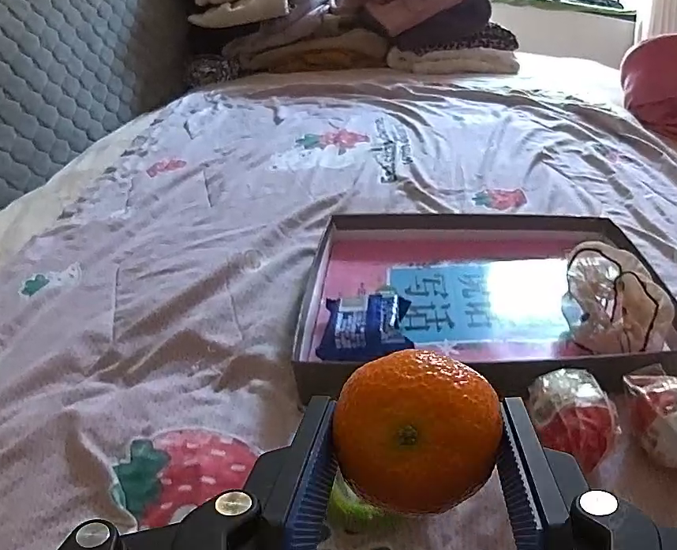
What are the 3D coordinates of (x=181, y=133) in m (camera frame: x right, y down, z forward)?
(-0.290, -0.251, 0.825)

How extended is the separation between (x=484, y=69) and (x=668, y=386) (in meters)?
1.208

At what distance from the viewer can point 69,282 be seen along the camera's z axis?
0.452 meters

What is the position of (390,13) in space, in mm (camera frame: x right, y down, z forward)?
(119, -720, 1197)

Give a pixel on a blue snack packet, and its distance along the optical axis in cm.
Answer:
[363,324], 34.6 cm

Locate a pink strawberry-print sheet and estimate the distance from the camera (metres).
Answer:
(114,297), 0.436 metres

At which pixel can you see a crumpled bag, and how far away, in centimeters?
[619,308], 33.1 centimeters

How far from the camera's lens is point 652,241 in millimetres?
470

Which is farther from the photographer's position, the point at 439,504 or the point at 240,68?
the point at 240,68

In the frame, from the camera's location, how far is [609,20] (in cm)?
240.4

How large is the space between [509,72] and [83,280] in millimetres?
1235

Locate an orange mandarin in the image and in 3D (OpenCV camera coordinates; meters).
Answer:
[418,431], at (0.016, 0.032, 0.097)

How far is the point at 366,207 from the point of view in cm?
56.6

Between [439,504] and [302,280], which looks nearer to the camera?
[439,504]

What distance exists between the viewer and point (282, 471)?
90 mm

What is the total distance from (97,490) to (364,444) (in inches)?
9.63

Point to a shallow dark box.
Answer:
(501, 372)

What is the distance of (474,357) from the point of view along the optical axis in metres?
0.343

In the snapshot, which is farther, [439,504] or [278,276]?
[278,276]

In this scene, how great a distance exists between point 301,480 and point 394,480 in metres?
0.021

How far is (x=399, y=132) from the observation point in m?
0.764

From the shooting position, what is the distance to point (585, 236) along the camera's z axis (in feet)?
1.552
